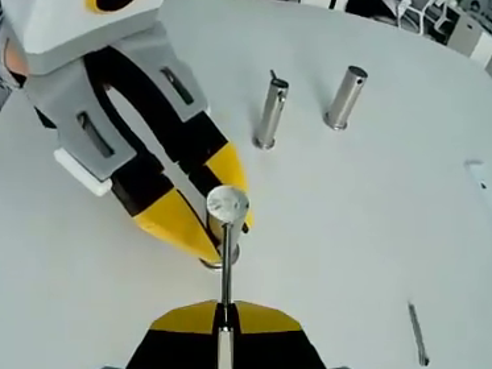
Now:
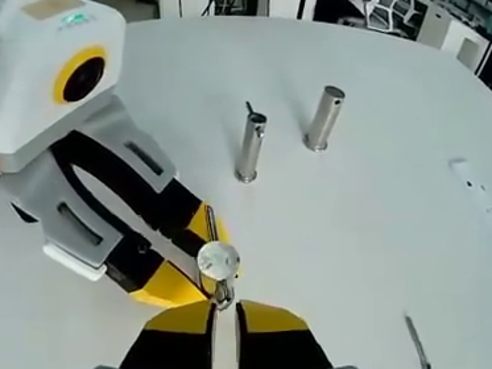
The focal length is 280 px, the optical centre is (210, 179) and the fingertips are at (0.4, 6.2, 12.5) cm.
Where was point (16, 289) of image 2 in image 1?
[26, 222]
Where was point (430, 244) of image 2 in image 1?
[439, 237]
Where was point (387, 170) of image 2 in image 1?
[403, 158]
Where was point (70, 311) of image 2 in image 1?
[77, 244]
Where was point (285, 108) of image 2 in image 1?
[308, 89]
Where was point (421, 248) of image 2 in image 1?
[429, 239]
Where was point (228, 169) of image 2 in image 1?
[247, 135]
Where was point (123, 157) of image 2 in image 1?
[155, 80]
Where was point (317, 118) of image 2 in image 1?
[338, 97]
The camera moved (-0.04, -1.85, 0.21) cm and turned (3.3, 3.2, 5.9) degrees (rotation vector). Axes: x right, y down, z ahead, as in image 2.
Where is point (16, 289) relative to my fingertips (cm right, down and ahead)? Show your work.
In image 1: (26, 222)
Lens distortion: too large to triangulate
Depth by eye ≈ 15.9 cm
Right of the camera ≈ -14.4 cm
Down from the camera ≈ 8.1 cm
From the fingertips = (right, down, depth) − fingertips = (-14.4, 8.1, 15.9) − (0.4, 6.2, 12.5) = (-14.8, 1.9, 3.4) cm
Would closing now pinch that exact spot? no
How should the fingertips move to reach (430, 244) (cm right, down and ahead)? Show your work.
In image 1: (439, 237)
Lens distortion: too large to triangulate
Depth by eye ≈ 19.5 cm
Right of the camera ≈ 20.4 cm
Down from the camera ≈ 6.0 cm
From the fingertips = (right, down, depth) − fingertips = (20.4, 6.0, 19.5) − (0.4, 6.2, 12.5) = (20.0, -0.2, 7.0) cm
Would closing now pinch that exact spot? no
